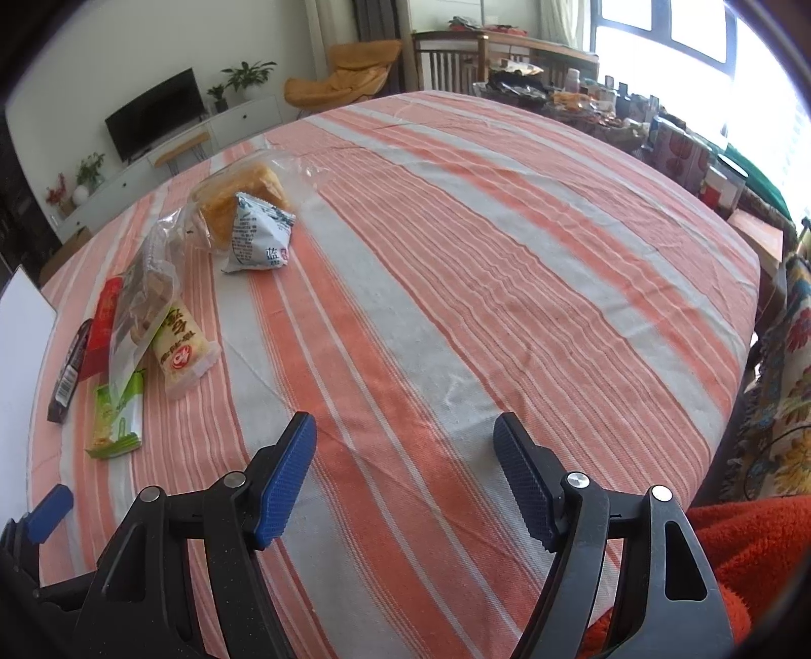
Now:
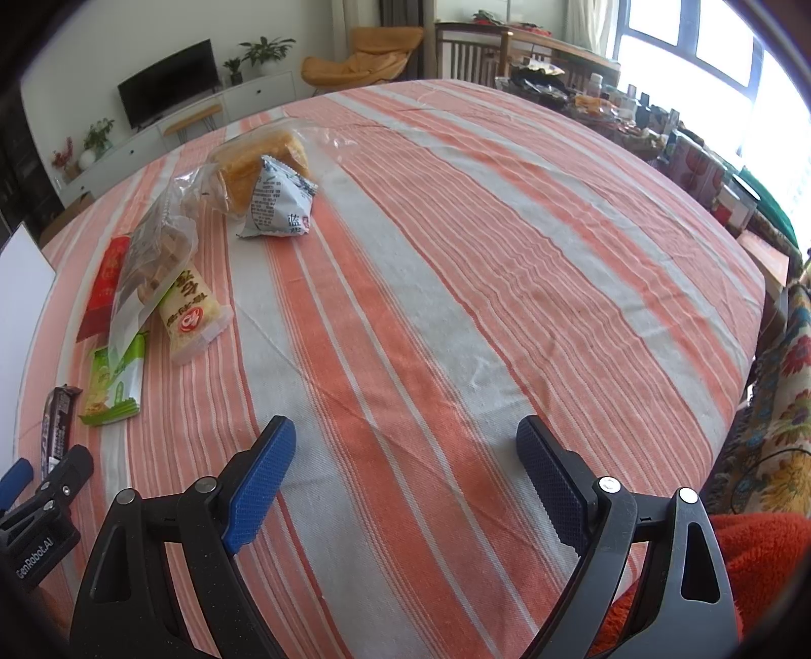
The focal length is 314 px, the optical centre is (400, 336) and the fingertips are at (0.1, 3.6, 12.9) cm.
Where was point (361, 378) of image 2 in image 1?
[339, 403]
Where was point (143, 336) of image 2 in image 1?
[140, 373]
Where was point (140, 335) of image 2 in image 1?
[138, 372]
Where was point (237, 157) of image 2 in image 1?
[216, 194]
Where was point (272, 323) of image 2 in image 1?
[257, 355]
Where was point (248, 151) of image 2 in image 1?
[226, 187]
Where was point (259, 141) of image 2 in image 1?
[236, 176]
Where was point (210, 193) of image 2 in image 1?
[194, 231]
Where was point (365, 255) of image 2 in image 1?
[341, 282]
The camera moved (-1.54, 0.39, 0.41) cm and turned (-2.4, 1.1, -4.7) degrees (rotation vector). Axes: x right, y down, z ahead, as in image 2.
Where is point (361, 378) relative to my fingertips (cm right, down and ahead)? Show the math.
In image 1: (339, 403)
Lens distortion: small
Corrected for the turn = (339, 403) rotated by (2.4, -1.1, 4.7) degrees = (328, 384)
Shift in x = 328 − 361 = -33 px
Pixels from centre = 328 − 400 = -72 px
Depth = (focal length × move right − pixels from centre × move ahead) ÷ shift = (314 × (-1.54) − (-72) × 0.41) ÷ (-33) = (-483.56 − (-29.52)) ÷ (-33) = -454.04 ÷ (-33) = 13.8 cm
Right of the camera = (x − centre x) × depth ÷ focal length = (361 − 400) × 13.8 ÷ 314 = -1.7 cm
Down from the camera = (y − centre y) × depth ÷ focal length = (378 − 336) × 13.8 ÷ 314 = 1.8 cm
Offset = (right, down, depth) − fingertips = (-1.7, 1.8, 13.8) − (0.1, 3.6, 12.9) = (-1.8, -1.8, 0.9) cm
Between the fingers? maybe
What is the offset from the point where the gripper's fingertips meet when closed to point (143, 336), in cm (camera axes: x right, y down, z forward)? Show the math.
In image 1: (140, 373)
Lens distortion: too large to triangulate
Estimated depth ≈ 14.1 cm
Right of the camera ≈ -15.4 cm
Down from the camera ≈ 0.0 cm
Offset = (right, down, depth) − fingertips = (-15.4, 0.0, 14.1) − (0.1, 3.6, 12.9) = (-15.5, -3.6, 1.2) cm
Between the fingers? no
